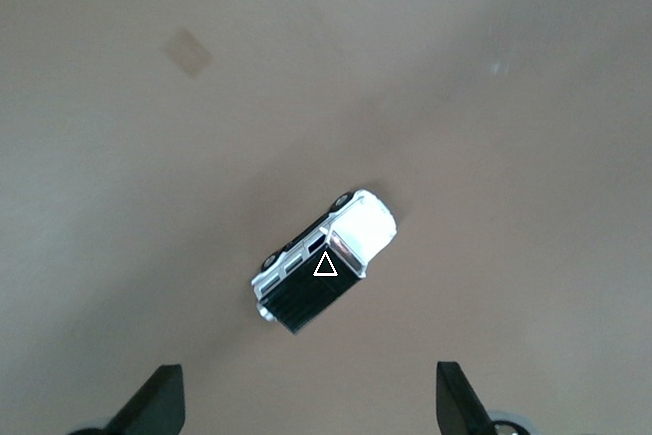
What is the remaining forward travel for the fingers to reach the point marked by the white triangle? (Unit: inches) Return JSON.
{"result_in": 6.7}
